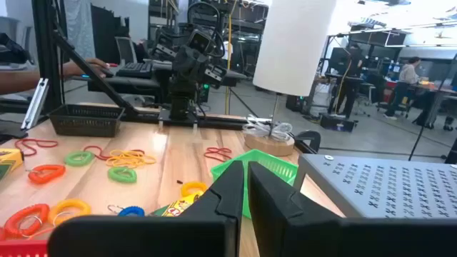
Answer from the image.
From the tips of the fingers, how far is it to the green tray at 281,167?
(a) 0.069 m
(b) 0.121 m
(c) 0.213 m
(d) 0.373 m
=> (d)
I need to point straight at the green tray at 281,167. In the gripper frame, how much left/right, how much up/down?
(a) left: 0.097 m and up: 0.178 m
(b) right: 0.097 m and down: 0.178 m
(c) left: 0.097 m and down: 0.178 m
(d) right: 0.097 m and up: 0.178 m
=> (b)
